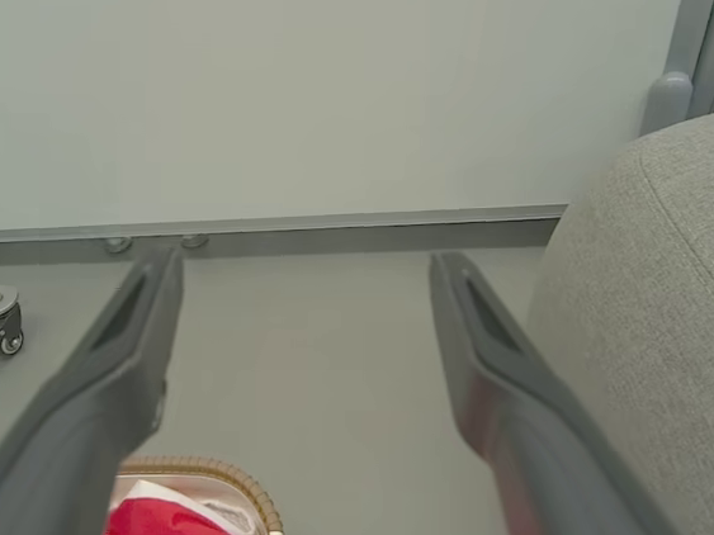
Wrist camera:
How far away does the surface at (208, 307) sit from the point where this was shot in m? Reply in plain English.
The z-distance from the camera to the surface at (208, 307) is 0.756 m.
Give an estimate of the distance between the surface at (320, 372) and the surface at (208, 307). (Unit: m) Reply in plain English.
Measured in 3D, the distance from the surface at (320, 372) to the surface at (208, 307) is 0.173 m.
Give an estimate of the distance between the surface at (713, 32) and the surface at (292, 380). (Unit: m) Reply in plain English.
In the real scene, the surface at (713, 32) and the surface at (292, 380) are separated by 0.535 m, point to point.
